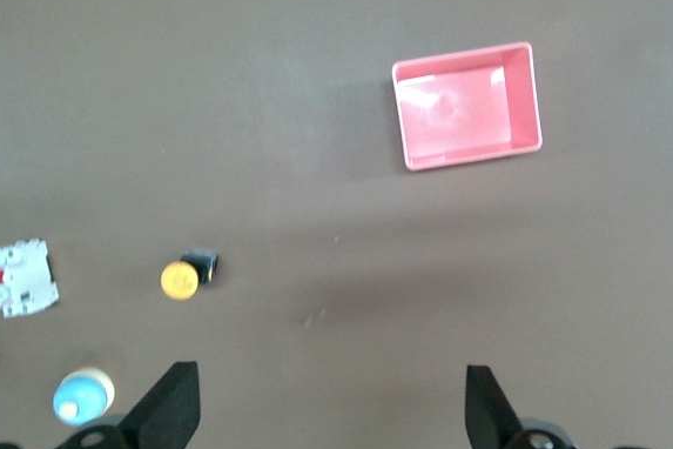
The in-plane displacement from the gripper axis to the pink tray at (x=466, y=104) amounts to 13 centimeters right and 14 centimeters up.
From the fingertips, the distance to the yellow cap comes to 38 centimeters.
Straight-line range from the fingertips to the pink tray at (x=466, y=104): 43 centimeters.
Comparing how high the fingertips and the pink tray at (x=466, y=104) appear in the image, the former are lower.
